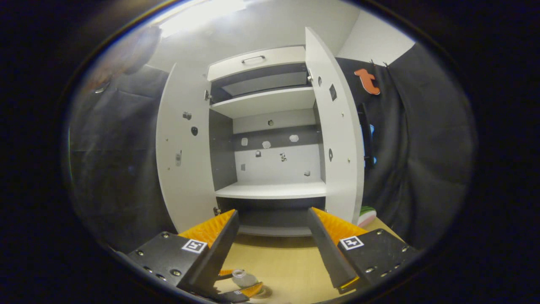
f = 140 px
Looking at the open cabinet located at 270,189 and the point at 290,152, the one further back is the point at 290,152.
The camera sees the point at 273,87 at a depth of seventy-three centimetres.
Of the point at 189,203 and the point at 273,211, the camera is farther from the point at 273,211.
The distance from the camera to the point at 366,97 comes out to seventy-three centimetres.
